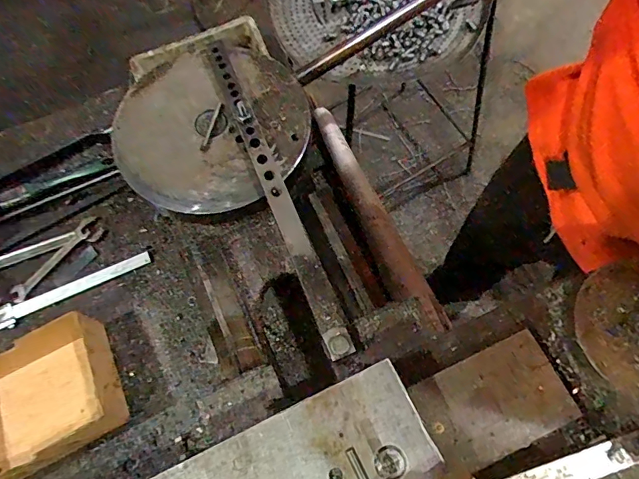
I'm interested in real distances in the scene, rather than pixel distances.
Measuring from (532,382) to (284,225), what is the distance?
22.4 centimetres

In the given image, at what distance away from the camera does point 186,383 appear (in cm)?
48.6

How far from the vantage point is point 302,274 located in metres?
0.362

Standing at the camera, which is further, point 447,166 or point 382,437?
point 447,166

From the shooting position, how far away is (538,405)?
318 millimetres

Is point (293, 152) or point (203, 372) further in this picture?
point (203, 372)

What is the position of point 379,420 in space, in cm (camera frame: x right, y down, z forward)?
(3.8, 11.4, 28.3)

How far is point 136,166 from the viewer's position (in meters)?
0.404

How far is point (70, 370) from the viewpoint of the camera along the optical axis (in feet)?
1.615

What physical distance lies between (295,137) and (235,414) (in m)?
0.247

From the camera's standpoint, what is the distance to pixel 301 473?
0.275 m

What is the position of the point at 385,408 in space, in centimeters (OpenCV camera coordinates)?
(4.2, 10.7, 28.5)

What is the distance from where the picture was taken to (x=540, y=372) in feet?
1.067

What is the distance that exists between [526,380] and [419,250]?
0.966 m

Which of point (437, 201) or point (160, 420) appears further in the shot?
point (437, 201)

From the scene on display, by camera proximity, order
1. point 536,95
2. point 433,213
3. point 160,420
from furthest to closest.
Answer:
point 433,213
point 536,95
point 160,420

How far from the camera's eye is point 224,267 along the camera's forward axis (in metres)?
0.415

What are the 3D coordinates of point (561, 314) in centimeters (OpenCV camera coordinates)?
(18.9, 5.9, 35.2)

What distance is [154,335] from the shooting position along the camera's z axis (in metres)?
0.510

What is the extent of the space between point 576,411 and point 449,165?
3.617 feet

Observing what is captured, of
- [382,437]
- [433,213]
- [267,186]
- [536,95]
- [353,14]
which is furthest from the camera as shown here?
[433,213]

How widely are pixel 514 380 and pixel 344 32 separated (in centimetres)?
65.0

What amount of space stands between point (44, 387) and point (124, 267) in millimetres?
152
